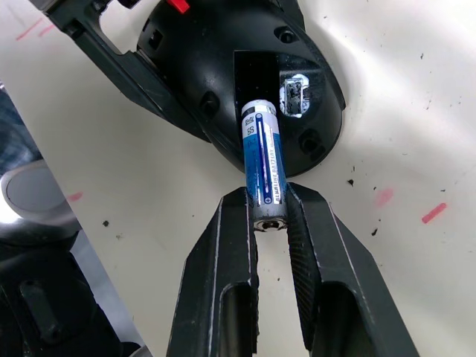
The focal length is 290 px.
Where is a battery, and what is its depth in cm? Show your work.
Pixel: (262, 140)
Opposite edges: (245, 167), (282, 162)
Apparent size = sqrt((282 - 245)^2 + (167 - 162)^2) = 37 px
True size: about 1.3 cm
Depth = focal length * true size / apparent size = 290 * 1.3 / 37 = 10.2 cm
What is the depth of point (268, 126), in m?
0.107
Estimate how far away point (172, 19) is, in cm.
13.2
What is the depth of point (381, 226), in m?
0.123
